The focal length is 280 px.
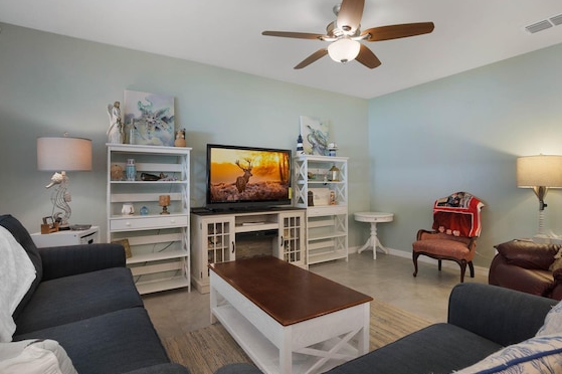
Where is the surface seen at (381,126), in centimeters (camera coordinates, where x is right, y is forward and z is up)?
(171, 472, 104)

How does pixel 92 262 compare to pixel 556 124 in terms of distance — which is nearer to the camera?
pixel 92 262

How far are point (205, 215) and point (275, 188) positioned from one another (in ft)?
3.54

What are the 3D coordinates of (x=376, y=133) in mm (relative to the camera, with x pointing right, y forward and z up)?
(1658, 4805, 937)

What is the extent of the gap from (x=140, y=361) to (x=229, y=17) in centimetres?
252

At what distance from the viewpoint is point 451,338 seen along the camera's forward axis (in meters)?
1.23

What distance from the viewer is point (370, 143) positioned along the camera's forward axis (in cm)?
491

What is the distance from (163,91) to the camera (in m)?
3.18

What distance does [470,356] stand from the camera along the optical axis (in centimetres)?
110

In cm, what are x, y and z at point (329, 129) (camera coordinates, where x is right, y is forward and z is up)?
(78, 447, 94)

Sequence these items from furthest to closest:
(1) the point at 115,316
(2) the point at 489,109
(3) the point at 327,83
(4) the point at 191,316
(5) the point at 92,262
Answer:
(3) the point at 327,83 → (2) the point at 489,109 → (4) the point at 191,316 → (5) the point at 92,262 → (1) the point at 115,316

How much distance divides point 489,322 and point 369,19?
2390 mm

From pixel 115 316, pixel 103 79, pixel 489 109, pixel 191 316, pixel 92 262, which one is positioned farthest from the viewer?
pixel 489 109

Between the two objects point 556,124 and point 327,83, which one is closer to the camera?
point 556,124

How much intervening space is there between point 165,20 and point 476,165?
153 inches

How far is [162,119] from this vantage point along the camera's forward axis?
312 cm

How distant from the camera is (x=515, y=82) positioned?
10.6 ft

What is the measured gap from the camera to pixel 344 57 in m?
2.03

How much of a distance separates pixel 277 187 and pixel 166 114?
5.33ft

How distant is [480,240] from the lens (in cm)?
350

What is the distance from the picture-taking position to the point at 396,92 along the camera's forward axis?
14.7ft

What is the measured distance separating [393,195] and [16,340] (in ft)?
14.7

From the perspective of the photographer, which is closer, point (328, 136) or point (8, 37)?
point (8, 37)
